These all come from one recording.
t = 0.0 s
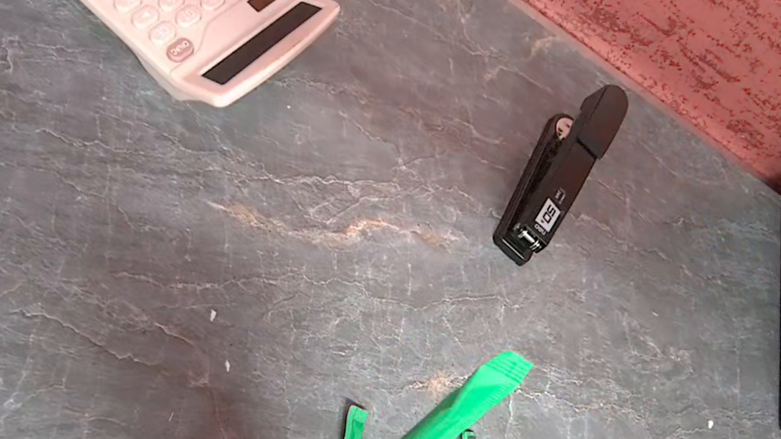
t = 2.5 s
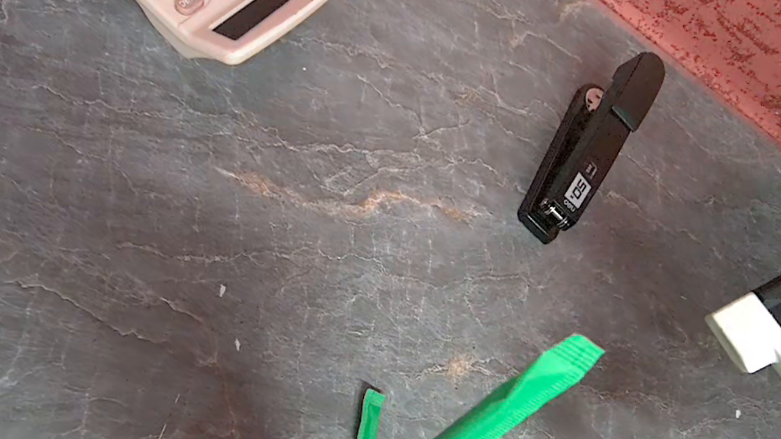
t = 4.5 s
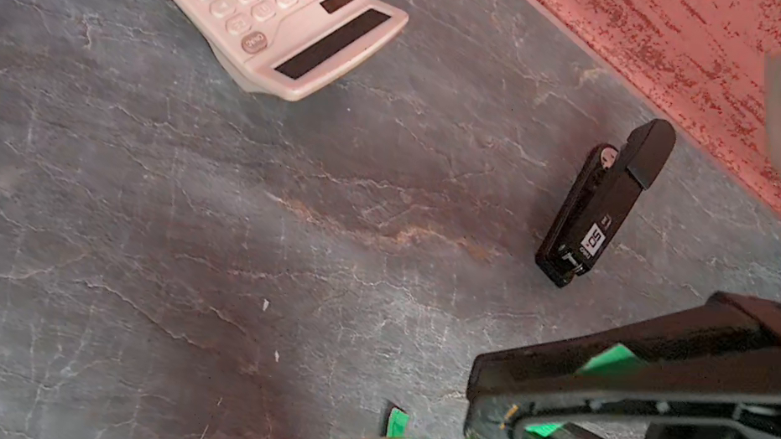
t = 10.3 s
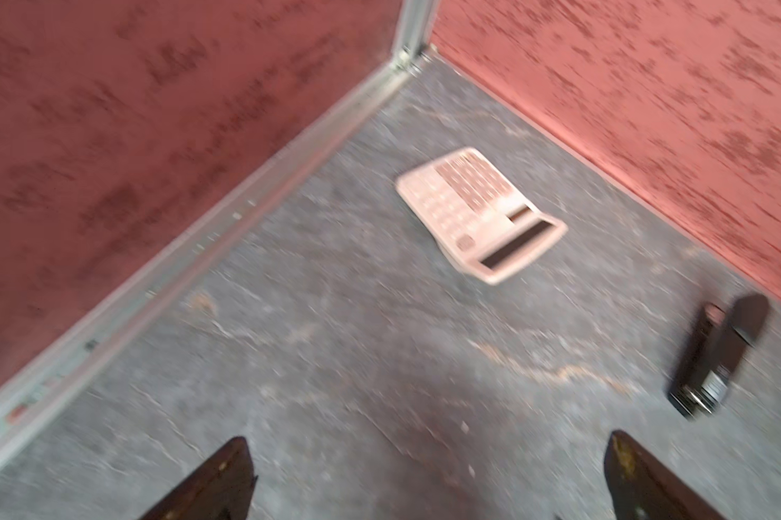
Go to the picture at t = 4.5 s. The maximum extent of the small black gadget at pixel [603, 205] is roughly 5.9 in.
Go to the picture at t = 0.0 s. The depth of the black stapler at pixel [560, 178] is 16.4 in.
